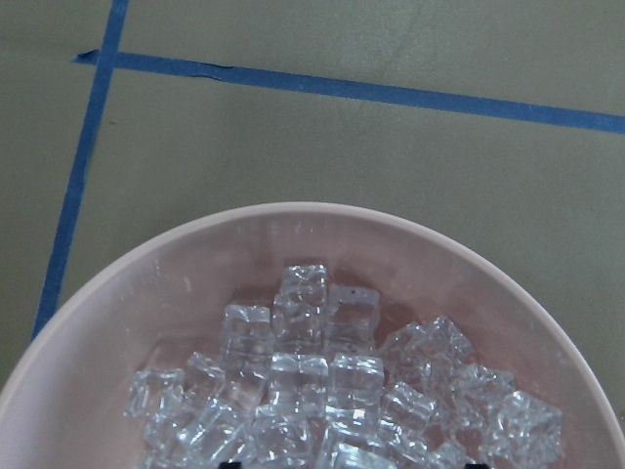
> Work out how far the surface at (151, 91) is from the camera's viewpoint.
259 mm.
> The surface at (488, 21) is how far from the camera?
262 mm.
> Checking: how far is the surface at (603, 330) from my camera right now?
237 mm.
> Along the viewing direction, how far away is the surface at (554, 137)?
252 mm.
